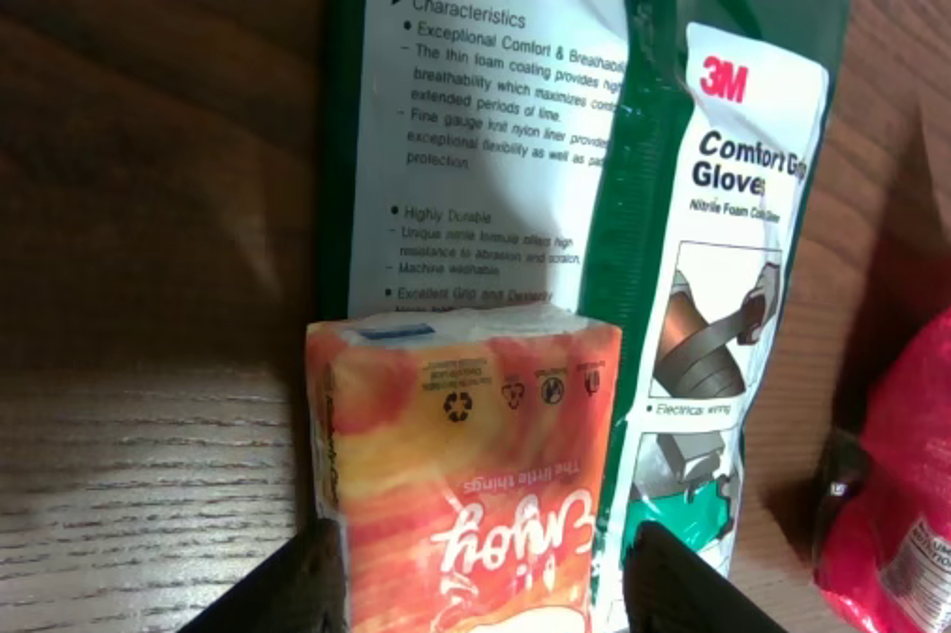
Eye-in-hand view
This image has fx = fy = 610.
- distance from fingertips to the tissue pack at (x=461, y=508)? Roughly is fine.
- ~1 cm
